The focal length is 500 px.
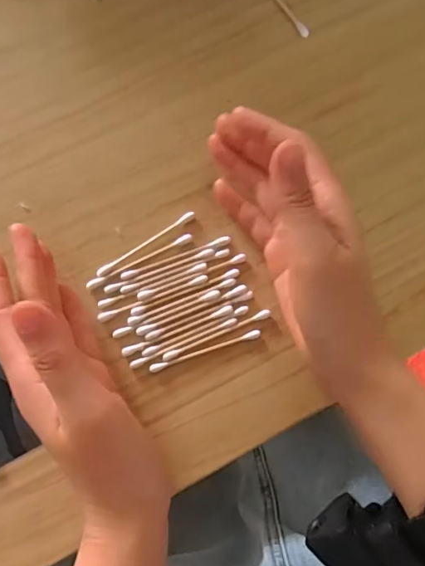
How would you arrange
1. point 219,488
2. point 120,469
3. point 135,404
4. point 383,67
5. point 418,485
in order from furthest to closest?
point 219,488, point 383,67, point 135,404, point 418,485, point 120,469

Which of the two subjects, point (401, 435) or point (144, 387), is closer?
point (401, 435)

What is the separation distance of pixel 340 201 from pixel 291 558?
0.216 metres

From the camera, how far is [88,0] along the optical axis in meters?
0.336

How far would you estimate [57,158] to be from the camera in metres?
0.322

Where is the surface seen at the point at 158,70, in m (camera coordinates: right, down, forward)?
(-0.035, -0.139, 0.331)

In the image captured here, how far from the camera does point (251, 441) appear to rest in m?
0.311

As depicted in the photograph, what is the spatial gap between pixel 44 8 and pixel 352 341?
11.37 inches

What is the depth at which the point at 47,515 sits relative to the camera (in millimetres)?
296

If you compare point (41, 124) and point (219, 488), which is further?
point (219, 488)

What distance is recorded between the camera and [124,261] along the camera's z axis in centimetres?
31.4

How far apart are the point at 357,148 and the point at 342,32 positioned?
8.2 centimetres

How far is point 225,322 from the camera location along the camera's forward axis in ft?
1.035

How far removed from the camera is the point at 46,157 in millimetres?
322

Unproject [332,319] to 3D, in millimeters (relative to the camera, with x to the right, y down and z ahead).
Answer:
(58, 18, 245)

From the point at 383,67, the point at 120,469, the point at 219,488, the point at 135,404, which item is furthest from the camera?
the point at 219,488

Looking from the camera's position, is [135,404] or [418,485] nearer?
[418,485]

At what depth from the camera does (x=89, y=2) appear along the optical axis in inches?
13.21

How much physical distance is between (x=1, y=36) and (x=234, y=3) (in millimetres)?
155

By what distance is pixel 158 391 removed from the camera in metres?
0.309

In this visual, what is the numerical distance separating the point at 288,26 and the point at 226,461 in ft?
0.938

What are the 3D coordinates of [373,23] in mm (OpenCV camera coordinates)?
(108, -174, 345)

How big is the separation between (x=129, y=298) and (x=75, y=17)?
0.191 metres
